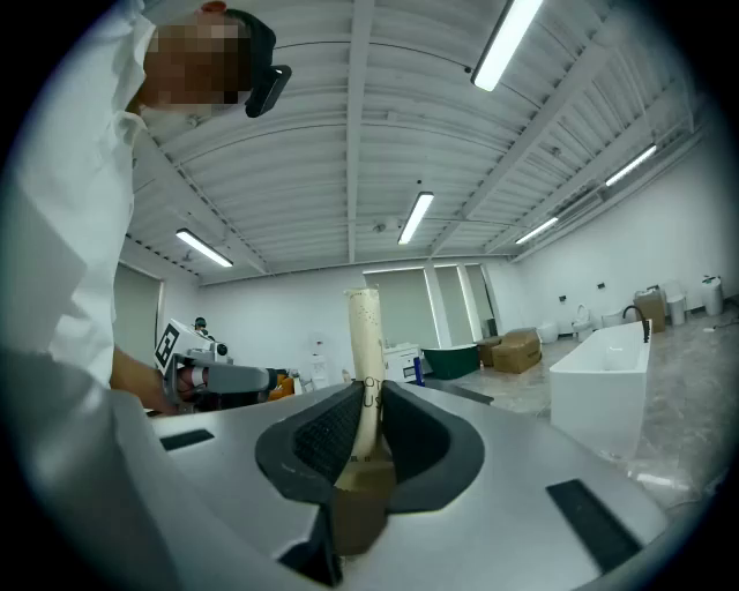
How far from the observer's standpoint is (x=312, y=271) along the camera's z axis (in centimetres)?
383.7

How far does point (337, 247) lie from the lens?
3.451m

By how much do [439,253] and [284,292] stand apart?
3825mm

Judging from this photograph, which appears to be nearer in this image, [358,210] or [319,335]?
[358,210]

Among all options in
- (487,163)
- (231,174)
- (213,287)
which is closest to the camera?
(231,174)

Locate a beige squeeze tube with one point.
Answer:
(366,336)

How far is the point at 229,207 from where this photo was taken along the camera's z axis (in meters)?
1.781

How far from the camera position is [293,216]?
2332 mm

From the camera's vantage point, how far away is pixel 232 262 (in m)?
2.504

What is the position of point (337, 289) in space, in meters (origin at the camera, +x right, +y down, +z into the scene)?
(-0.794, -0.167, 3.842)

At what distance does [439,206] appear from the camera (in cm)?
260.2

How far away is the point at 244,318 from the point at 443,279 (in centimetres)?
493.3

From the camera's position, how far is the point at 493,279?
14.506 feet

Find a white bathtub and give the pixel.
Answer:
[606,382]

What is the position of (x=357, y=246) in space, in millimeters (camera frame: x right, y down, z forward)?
(-333, -1061, 3579)

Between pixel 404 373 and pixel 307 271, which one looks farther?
pixel 307 271

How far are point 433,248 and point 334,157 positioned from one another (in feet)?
9.924

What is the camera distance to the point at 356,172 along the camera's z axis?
1609mm

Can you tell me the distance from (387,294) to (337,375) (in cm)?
209.7
